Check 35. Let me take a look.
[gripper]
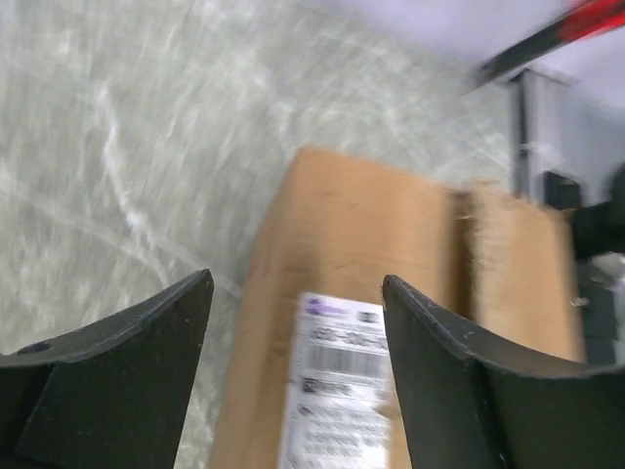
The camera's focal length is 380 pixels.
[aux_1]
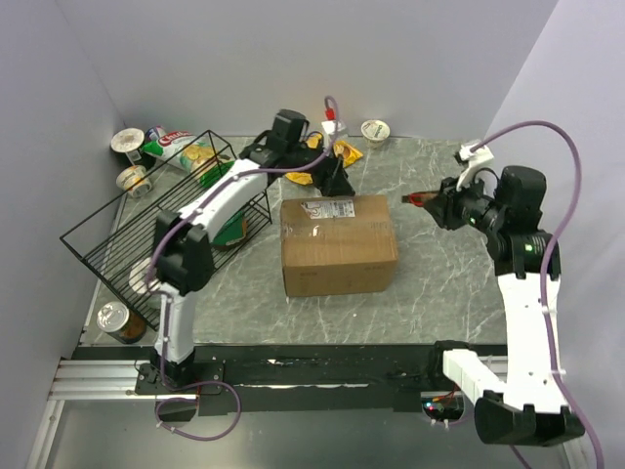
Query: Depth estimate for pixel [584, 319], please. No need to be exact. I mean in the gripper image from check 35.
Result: ~48 centimeters
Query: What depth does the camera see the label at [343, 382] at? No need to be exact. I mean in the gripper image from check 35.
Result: ~18 centimeters
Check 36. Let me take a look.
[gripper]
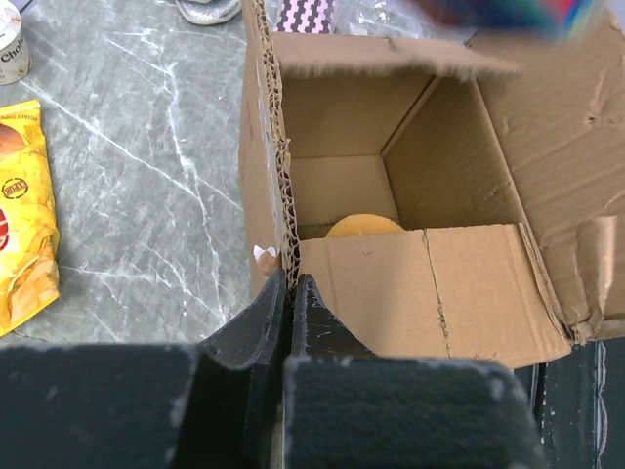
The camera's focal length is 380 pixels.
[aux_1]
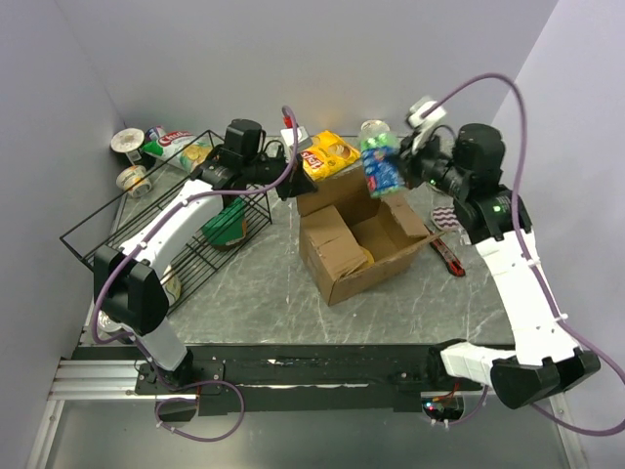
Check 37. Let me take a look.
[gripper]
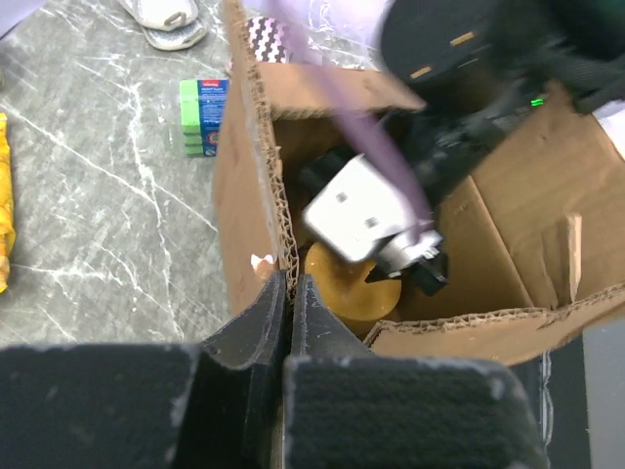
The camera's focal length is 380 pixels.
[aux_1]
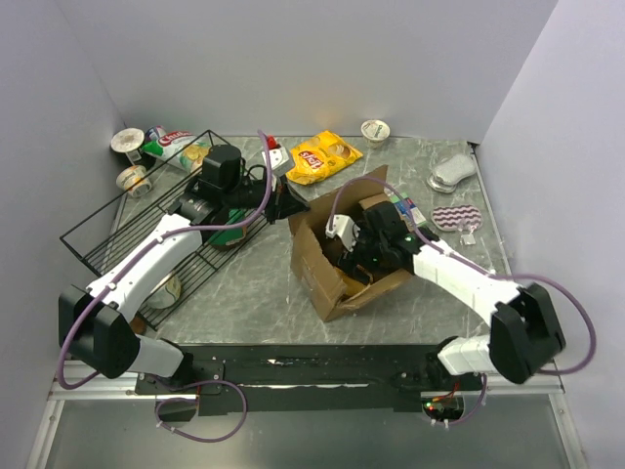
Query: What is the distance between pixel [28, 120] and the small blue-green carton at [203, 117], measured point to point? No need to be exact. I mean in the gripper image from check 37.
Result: ~24 centimeters
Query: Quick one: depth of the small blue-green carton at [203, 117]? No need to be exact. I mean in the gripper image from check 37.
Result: ~45 centimeters
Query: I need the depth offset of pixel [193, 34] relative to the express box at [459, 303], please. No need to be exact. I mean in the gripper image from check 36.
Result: ~27 centimeters
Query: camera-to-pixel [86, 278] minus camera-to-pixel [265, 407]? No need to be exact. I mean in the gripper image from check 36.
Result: ~33 centimeters
